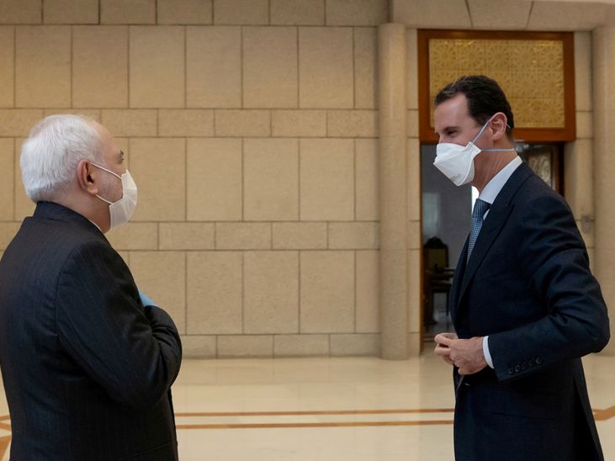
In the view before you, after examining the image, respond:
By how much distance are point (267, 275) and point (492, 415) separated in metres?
7.21

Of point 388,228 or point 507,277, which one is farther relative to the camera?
point 388,228

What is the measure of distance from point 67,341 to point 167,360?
0.78 ft

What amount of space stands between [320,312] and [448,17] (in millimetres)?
3727

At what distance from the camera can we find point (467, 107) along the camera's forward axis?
2.30m

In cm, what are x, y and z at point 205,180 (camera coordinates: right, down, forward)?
(-118, -58, 925)

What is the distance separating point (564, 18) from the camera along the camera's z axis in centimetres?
946

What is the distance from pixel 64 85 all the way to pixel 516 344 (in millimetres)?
8150

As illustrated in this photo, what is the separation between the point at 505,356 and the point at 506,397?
0.48 feet

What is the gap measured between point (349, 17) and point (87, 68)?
122 inches

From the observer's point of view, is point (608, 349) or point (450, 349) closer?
point (450, 349)

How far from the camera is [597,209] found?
9450mm

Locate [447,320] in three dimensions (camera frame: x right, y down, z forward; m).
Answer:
(2.20, 1.40, 12.57)

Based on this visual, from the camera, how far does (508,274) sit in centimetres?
210

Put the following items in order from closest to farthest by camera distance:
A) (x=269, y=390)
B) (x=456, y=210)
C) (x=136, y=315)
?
(x=136, y=315)
(x=269, y=390)
(x=456, y=210)

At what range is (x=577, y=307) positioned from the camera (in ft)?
6.28

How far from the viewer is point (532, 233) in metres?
2.04

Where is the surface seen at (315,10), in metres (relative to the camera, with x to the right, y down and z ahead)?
(0.10, -2.57, 9.37)

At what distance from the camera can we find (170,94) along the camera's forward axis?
9257 mm

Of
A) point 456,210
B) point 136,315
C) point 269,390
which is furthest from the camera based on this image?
point 456,210

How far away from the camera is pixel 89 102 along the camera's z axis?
9.19 m

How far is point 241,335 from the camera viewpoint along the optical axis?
921cm
